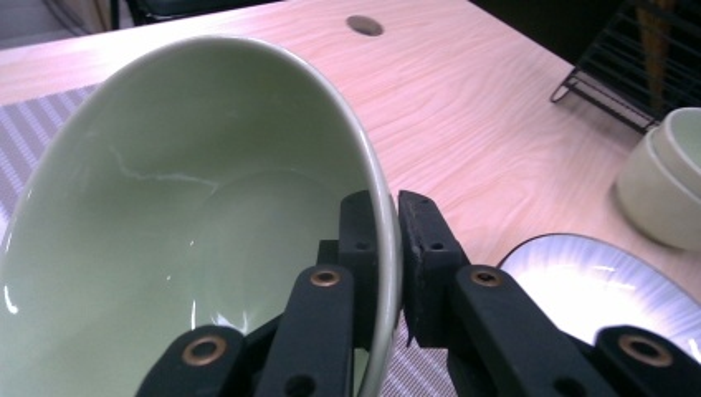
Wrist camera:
Question: the depth at the green bowl at (190, 224), in cm? A rough figure will do.
Answer: 16 centimetres

Question: How far back from the lens is the surface at (483, 27), in cm? A rough figure will do.
Answer: 54 centimetres

Question: How much extra depth does the surface at (415, 353) have over the surface at (172, 80), in cm? A rough figure will do.
Answer: 11 centimetres

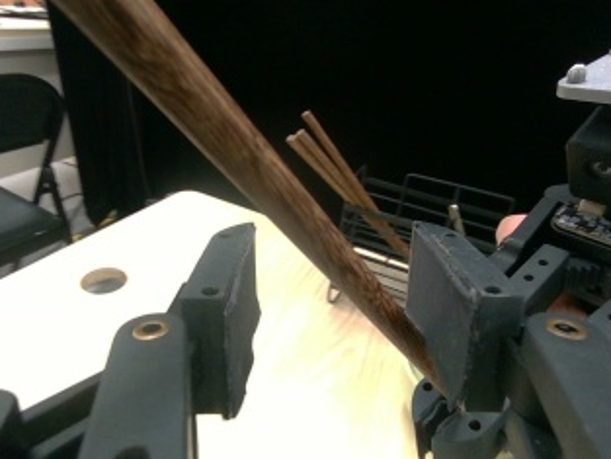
Question: the depth at the surface at (471, 102), in cm? A rough figure will do.
Answer: 91 centimetres

Question: How far back from the lens is the surface at (264, 112), in cm? A rough figure will do.
Answer: 121 centimetres

Question: How much extra depth does the surface at (188, 159) have over the surface at (254, 313), in cm? A rough figure will do.
Answer: 139 centimetres

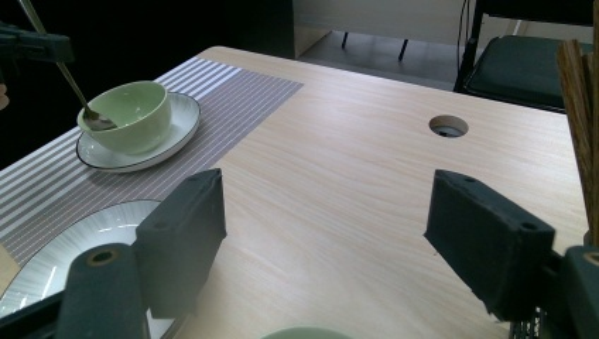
Question: the depth at the surface at (368, 324), in cm? A rough figure will do.
Answer: 25 centimetres

Question: How far back from the lens is the bare tabletop at (339, 185), in cm? A rough figure will do.
Answer: 36 centimetres

Question: How much extra depth does the surface at (421, 229) have over the surface at (473, 310), in cm? A rough figure will do.
Answer: 6 centimetres

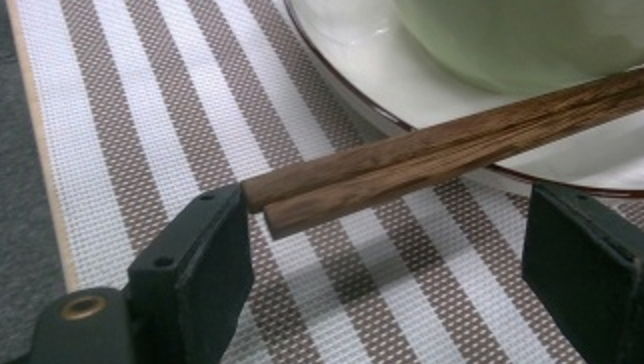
Question: the depth at the surface at (87, 143), in cm? A rough figure will do.
Answer: 14 centimetres

Question: How far back from the lens is the striped placemat at (163, 95), in cm? A rough figure will do.
Answer: 16 centimetres

